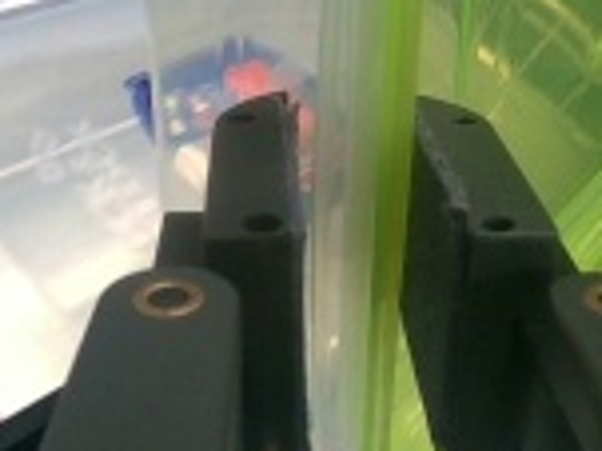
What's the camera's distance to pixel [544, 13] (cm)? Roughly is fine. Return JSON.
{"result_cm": 19}
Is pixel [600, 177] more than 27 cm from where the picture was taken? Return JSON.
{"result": false}
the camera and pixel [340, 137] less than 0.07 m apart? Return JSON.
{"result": false}
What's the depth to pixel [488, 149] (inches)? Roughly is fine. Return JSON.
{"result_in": 4}
